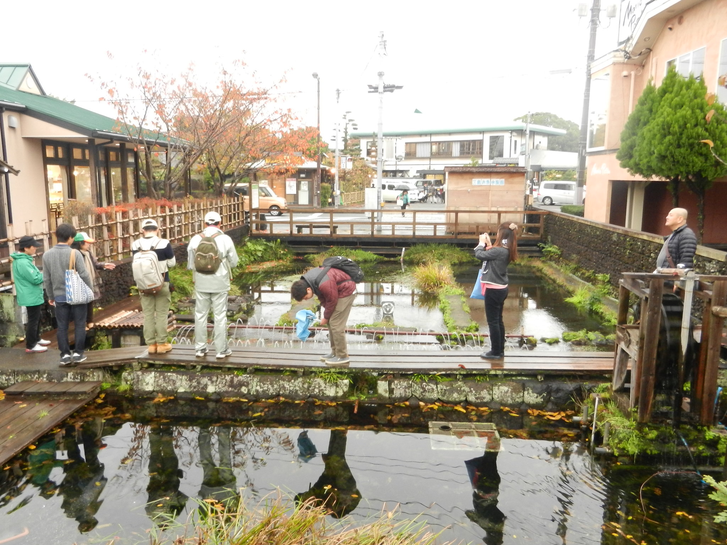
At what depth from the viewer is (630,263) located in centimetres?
1188

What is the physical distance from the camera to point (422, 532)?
4277mm

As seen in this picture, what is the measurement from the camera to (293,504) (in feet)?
14.9

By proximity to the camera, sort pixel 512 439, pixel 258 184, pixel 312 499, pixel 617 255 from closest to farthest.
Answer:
pixel 312 499 < pixel 512 439 < pixel 617 255 < pixel 258 184

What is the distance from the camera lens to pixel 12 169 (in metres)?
11.2

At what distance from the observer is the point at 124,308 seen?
9.51 m

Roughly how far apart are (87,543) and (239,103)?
15737 mm

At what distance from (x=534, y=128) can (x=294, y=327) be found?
48624 mm

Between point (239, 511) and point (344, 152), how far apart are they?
4928cm

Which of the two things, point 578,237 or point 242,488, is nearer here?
point 242,488

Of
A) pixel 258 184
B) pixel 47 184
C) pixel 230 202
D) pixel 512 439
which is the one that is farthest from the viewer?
pixel 258 184

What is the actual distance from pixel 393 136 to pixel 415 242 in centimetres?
3926

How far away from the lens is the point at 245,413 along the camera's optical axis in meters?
6.57

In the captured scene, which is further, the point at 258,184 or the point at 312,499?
the point at 258,184

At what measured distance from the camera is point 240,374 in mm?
6758

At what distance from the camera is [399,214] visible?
1175 inches

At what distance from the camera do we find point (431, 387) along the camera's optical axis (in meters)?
6.61

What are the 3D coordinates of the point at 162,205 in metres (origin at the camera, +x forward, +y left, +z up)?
(13.41, 4.56, 1.51)

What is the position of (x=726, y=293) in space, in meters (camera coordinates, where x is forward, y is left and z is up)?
(5.12, -3.14, -0.18)

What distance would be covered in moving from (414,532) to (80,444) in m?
3.40

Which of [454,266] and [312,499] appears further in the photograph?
[454,266]

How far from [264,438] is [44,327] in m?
4.10

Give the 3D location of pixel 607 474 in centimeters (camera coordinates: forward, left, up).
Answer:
(523, -216, -178)
